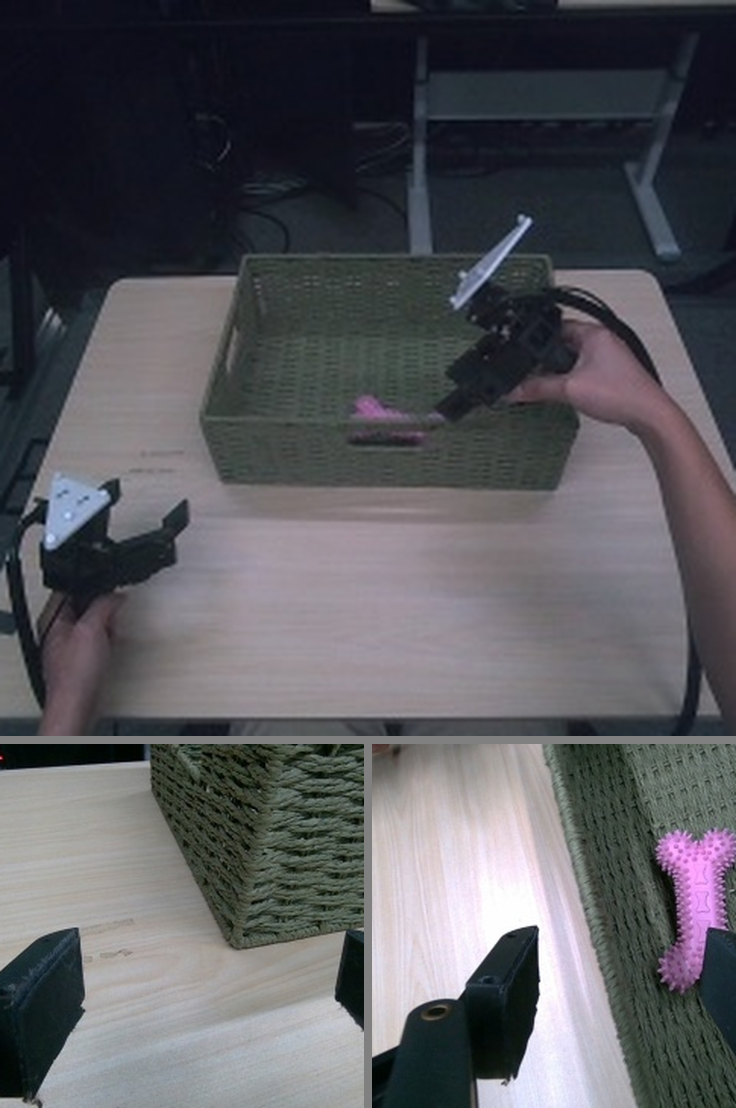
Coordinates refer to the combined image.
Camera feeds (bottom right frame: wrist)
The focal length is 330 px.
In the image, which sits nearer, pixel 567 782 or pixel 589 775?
pixel 567 782

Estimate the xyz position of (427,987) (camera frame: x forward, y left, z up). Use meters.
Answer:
(0.298, 0.108, -0.053)

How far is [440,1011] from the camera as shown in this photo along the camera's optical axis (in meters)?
0.072

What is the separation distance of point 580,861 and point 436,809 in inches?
10.23

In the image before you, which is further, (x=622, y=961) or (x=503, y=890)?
(x=503, y=890)

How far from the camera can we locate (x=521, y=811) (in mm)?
321

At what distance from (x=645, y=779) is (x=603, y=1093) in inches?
10.20

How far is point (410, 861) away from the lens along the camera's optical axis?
34.4 cm

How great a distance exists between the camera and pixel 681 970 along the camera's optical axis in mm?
205

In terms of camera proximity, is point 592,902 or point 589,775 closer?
point 592,902

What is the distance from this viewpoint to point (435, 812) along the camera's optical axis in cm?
35.4

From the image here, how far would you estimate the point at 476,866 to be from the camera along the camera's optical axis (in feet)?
1.045

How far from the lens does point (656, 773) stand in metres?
0.284

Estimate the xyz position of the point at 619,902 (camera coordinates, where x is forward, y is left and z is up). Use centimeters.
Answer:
(26.0, -5.3, 1.9)

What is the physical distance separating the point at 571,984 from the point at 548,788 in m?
0.189

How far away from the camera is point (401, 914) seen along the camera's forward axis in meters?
0.328

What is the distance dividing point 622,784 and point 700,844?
10.4 centimetres
